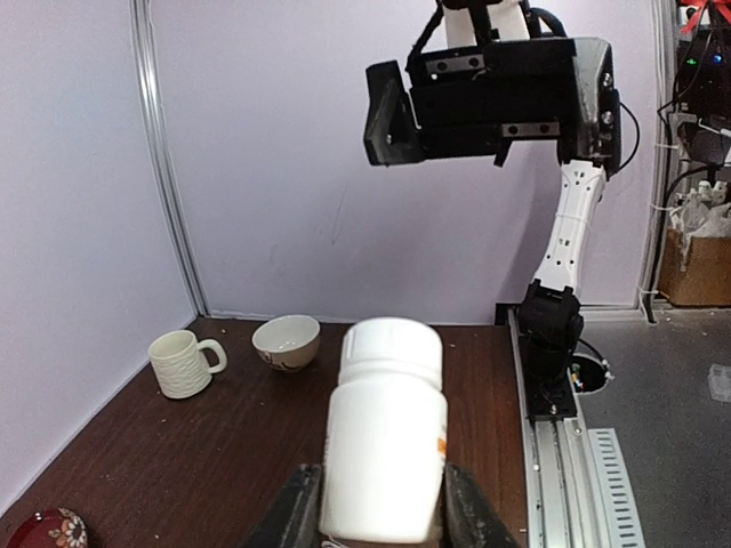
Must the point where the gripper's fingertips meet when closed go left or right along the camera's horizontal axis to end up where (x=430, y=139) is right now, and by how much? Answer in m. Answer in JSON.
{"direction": "right", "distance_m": 0.032}

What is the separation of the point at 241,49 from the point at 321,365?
24.82 inches

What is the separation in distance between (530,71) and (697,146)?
592 mm

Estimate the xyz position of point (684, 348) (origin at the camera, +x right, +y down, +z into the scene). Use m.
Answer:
(0.549, 0.112, 0.527)

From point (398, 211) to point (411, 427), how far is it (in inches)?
25.68

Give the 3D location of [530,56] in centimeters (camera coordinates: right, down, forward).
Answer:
(8.3, -12.3, 17.0)

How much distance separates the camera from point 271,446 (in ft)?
1.578

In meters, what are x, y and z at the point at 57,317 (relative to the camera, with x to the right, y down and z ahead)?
(-0.559, 0.056, 0.515)

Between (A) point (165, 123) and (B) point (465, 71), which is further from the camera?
(A) point (165, 123)

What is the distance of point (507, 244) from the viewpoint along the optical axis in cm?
69.2

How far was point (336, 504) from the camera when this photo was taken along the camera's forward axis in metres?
0.079

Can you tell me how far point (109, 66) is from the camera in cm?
58.0

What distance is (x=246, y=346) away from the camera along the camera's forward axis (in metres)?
0.725

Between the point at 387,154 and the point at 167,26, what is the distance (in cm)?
81.9

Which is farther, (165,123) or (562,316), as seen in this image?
(165,123)

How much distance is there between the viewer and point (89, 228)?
0.589 metres

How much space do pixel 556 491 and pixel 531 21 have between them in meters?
0.465

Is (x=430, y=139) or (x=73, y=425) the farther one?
(x=73, y=425)

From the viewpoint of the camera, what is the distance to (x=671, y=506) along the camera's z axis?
0.294 metres

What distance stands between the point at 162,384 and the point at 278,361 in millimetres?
214

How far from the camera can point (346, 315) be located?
839 millimetres

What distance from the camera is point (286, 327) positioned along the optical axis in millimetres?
673

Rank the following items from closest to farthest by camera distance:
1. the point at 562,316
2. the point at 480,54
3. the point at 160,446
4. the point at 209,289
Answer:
1. the point at 480,54
2. the point at 562,316
3. the point at 160,446
4. the point at 209,289

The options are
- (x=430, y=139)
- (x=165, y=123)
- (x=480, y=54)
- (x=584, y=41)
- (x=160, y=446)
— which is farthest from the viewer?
(x=165, y=123)

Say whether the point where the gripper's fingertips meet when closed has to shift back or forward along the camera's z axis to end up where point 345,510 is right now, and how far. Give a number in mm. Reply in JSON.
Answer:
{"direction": "back", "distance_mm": 17}

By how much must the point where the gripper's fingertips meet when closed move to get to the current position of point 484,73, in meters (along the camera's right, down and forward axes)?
(0.061, -0.175, 0.099)

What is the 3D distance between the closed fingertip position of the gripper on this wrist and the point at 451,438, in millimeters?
411
